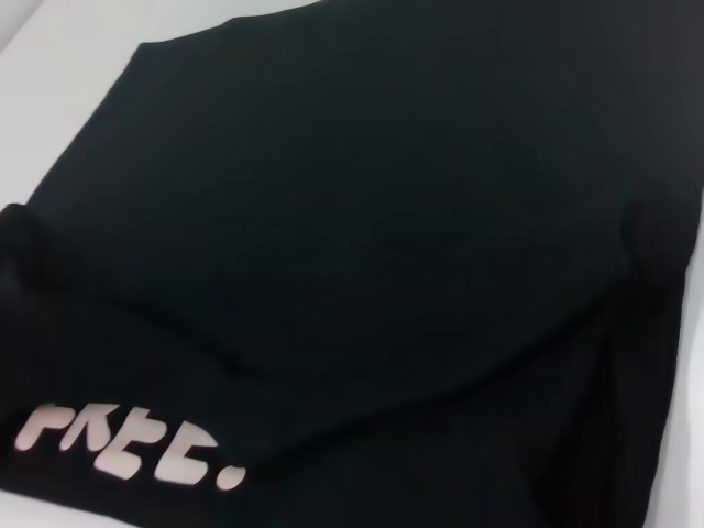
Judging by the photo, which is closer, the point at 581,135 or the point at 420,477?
the point at 420,477

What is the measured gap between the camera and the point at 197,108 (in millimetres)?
554

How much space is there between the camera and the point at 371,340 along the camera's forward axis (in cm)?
32.7

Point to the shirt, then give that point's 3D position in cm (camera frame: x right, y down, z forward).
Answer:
[364, 219], at (0.3, -2.7, 38.3)

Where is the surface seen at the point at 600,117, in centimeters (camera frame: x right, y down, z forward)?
(12.8, -7.9, 35.5)

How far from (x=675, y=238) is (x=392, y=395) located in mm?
142

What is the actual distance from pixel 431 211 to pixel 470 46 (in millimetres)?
143

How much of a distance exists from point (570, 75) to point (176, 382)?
0.925ft

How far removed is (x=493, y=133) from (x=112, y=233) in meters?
0.28

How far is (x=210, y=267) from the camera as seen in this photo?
0.42m

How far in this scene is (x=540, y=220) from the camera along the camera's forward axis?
1.075ft

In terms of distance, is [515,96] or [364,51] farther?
[364,51]

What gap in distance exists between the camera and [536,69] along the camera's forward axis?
401 mm

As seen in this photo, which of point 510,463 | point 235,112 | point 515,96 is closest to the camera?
point 510,463

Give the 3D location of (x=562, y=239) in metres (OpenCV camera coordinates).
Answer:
(0.096, -0.012, 0.315)

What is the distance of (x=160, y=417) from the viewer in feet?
1.18

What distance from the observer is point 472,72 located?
0.42m

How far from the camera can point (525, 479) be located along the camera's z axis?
0.26m
